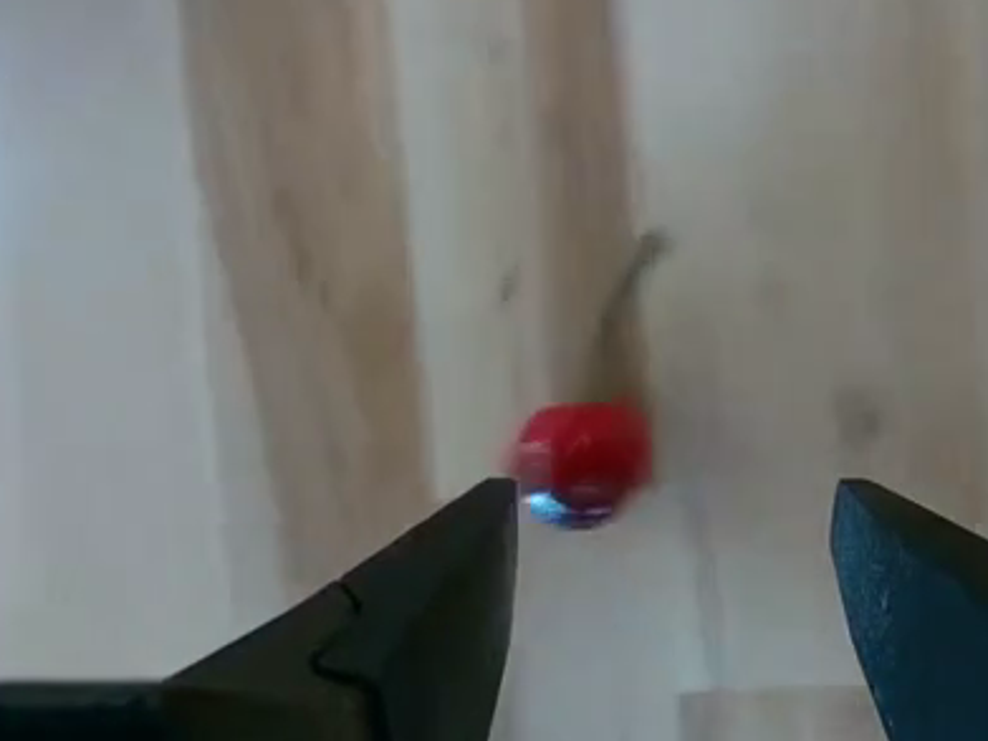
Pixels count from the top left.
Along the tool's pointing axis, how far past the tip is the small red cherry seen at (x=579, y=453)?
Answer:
38 mm
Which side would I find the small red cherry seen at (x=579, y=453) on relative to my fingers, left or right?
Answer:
left
